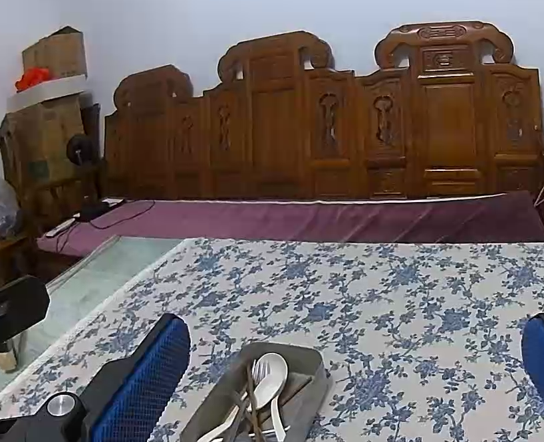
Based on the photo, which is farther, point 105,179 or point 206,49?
point 105,179

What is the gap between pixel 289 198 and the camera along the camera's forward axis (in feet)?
5.561

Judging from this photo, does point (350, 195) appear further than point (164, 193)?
No

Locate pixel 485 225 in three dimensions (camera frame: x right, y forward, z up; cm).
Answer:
(63.9, 111.5, -1.8)

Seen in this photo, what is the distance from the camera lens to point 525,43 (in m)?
1.188

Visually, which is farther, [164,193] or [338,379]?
[164,193]

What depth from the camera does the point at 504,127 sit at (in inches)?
49.87

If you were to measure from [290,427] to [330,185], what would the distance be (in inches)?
49.48

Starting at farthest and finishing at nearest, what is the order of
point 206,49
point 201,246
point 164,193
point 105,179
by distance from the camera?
point 105,179
point 164,193
point 206,49
point 201,246

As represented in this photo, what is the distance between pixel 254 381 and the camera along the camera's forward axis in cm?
55.3

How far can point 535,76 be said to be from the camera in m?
1.180

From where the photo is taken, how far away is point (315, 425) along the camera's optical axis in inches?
18.55

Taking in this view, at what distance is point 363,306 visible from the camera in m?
0.698

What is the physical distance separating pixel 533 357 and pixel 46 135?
2.272 metres

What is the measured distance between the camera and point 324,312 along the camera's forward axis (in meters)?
0.704

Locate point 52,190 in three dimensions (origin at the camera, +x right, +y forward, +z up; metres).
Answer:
(-1.132, 1.872, 0.140)

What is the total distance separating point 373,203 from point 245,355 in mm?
1012

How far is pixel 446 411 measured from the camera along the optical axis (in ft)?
1.430

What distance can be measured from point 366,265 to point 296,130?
93.6 cm

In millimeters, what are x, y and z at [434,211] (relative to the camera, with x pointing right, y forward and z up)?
(537, 1285, 29)

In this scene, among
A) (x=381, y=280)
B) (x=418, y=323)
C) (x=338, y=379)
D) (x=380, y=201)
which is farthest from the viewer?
(x=380, y=201)

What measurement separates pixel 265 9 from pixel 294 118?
1.654 feet

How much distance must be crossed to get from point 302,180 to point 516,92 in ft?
2.956
